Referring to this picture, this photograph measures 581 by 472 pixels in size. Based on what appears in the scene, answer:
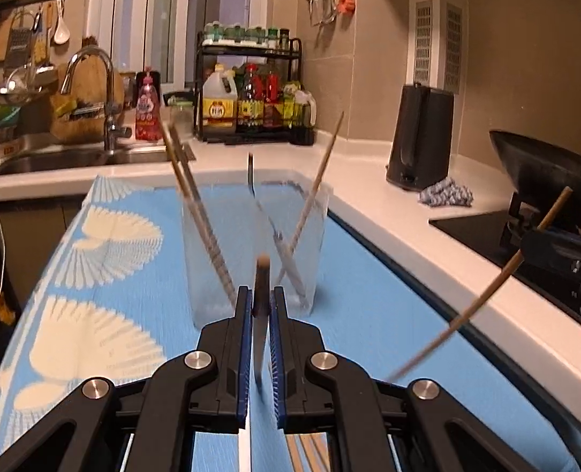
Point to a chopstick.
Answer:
(262,326)

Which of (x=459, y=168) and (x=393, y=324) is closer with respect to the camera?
(x=393, y=324)

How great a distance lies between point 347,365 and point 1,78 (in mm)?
1495

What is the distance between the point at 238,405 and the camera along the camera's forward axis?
0.07 metres

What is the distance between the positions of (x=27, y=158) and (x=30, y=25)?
0.55 m

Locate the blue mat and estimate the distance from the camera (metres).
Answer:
[374,294], 0.435 metres

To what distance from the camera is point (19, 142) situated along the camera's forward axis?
2.947 ft

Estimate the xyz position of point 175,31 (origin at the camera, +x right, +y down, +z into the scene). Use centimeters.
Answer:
(-46.4, -84.3, 111.3)

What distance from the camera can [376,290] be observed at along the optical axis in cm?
44.0

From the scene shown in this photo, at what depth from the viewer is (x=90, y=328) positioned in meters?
0.30

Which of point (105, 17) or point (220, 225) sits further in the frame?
point (105, 17)

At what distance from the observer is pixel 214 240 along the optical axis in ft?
0.98

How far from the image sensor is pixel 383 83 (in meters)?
0.94

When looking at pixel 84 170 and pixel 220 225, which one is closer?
pixel 220 225

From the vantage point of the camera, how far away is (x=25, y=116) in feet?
2.96

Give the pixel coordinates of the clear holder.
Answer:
(203,261)

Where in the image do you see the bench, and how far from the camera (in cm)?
(422, 229), 51.7 cm

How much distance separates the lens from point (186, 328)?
1.125 ft

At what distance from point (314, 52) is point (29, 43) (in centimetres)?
112.4

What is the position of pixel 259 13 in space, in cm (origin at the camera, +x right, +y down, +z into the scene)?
(-11.4, -95.9, 118.5)

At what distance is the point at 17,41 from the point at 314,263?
1.38m
